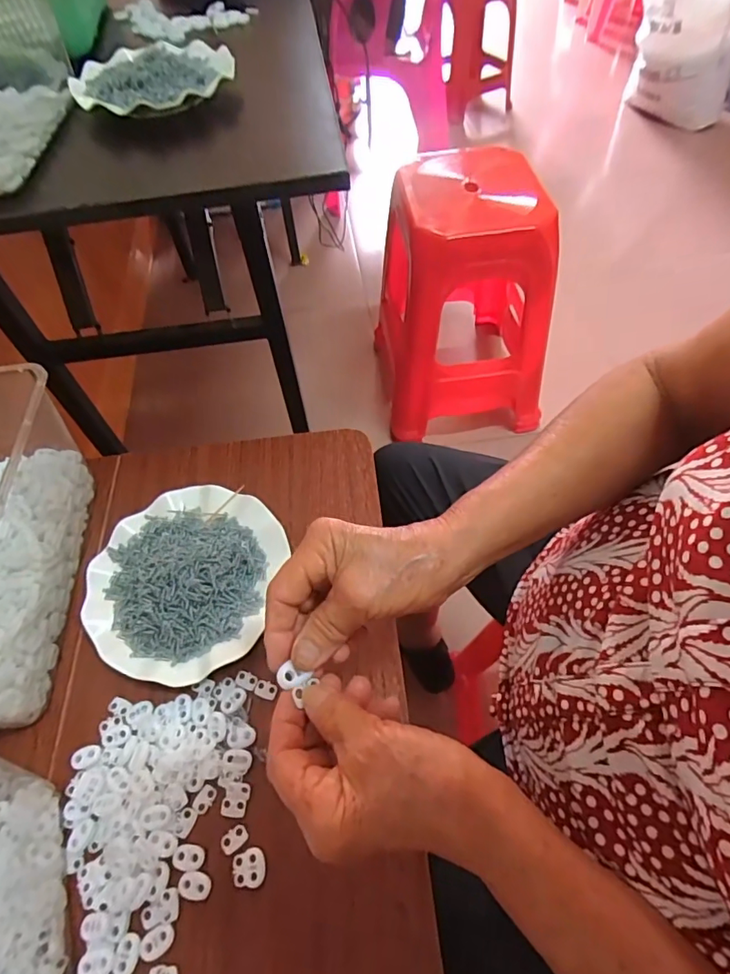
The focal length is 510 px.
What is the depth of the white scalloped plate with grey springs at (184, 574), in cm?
46.2
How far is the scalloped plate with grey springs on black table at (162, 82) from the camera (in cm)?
57.8
